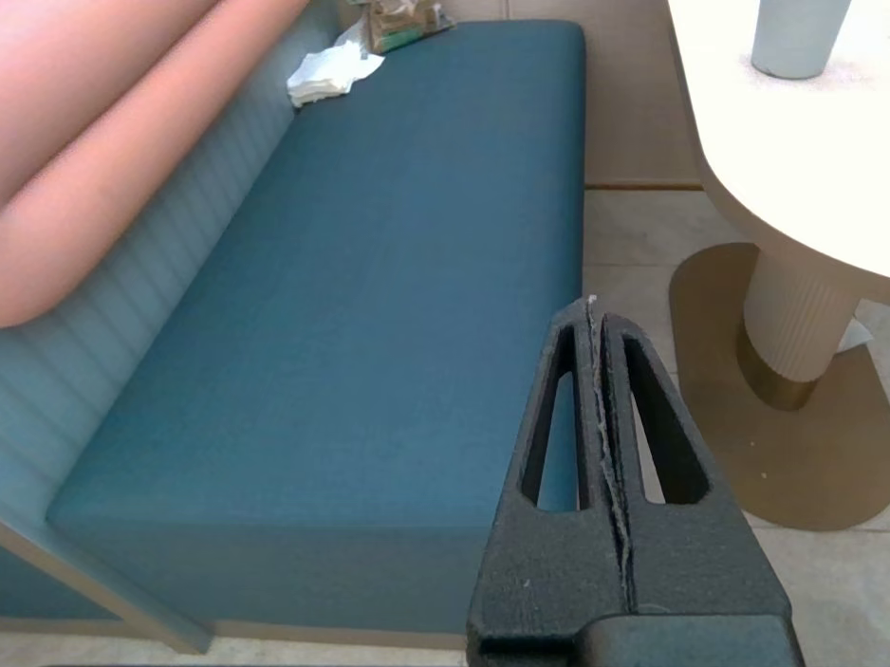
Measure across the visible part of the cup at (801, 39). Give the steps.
True size ~ 6.0 cm
Edge pixels: (755, 39), (836, 39)
Size in the image = 836 - 755 = 81 px
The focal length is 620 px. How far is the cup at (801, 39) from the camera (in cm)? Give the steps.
Depth = focal length * true size / size in the image = 620 * 6.0 / 81 = 45.9 cm
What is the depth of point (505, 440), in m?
0.592
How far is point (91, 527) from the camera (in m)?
0.545
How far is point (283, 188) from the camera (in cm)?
89.0
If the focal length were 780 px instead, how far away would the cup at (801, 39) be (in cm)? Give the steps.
Depth = focal length * true size / size in the image = 780 * 6.0 / 81 = 57.8 cm
